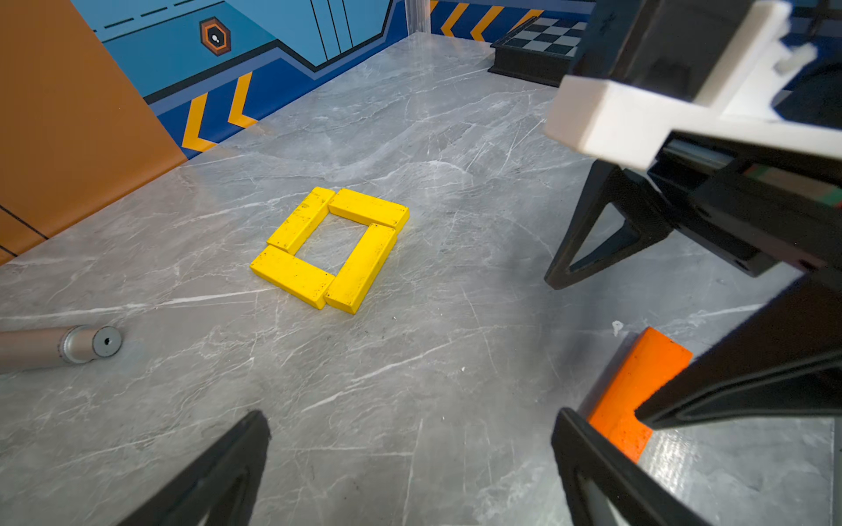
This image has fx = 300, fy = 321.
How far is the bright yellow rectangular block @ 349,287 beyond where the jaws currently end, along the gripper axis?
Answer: Estimated 0.164 metres.
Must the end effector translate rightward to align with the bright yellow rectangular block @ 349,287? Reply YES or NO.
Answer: NO
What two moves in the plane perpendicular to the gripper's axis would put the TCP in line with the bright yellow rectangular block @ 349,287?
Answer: It's 0.057 metres to the left and 0.056 metres down.
